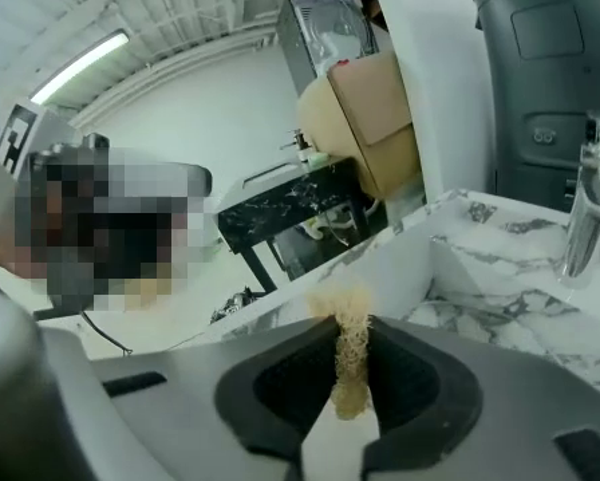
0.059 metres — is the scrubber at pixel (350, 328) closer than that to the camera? No
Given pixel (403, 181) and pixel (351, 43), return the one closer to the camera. Pixel (403, 181) is nearer.
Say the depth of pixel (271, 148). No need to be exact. It's 3.0 metres away.
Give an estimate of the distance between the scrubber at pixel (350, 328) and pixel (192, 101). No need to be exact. Straight line: 3.6 metres.
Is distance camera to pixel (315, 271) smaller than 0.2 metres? No
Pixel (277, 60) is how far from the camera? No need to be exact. Approximately 2.5 metres.
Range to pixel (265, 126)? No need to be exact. I'd say 2.9 metres.
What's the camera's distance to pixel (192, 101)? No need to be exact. Estimated at 2.5 metres.
